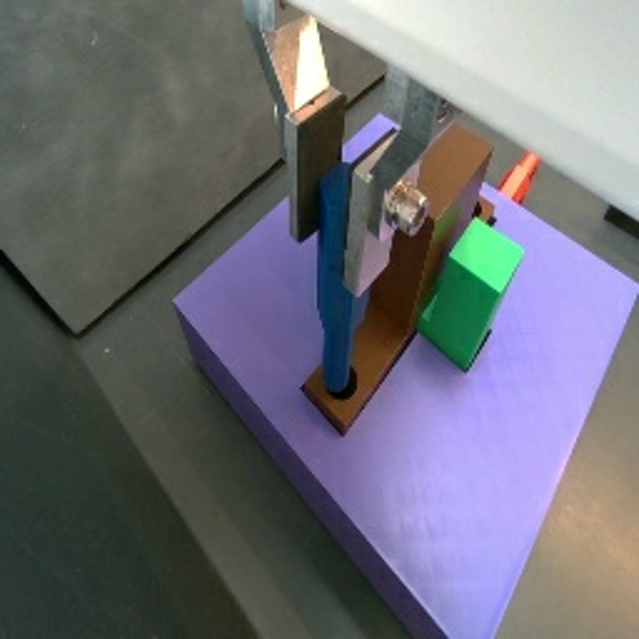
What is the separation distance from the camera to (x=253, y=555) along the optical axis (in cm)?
24.1

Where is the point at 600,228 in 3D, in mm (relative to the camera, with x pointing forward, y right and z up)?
(370, 276, 67)

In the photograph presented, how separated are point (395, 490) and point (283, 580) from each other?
0.085m

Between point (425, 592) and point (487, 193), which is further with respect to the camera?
point (487, 193)

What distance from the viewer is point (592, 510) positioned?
0.252m

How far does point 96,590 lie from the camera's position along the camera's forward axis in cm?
14.3

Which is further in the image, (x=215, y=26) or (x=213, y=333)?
(x=215, y=26)

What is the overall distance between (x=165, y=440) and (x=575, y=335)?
28.0cm

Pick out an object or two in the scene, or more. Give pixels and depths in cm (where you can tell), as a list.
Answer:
- brown bar (430,228)
- purple board (475,478): 20.7 cm

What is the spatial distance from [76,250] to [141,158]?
0.257 ft

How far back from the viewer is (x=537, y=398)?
0.229 metres

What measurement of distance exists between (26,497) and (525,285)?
291mm

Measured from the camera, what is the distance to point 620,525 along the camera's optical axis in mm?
248

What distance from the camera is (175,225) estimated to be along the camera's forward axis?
349 millimetres

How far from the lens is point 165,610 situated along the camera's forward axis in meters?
0.170

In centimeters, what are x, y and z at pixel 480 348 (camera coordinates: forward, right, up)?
(24.4, 10.6, -1.2)

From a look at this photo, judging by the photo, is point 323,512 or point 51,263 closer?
point 323,512

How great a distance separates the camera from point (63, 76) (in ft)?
0.980
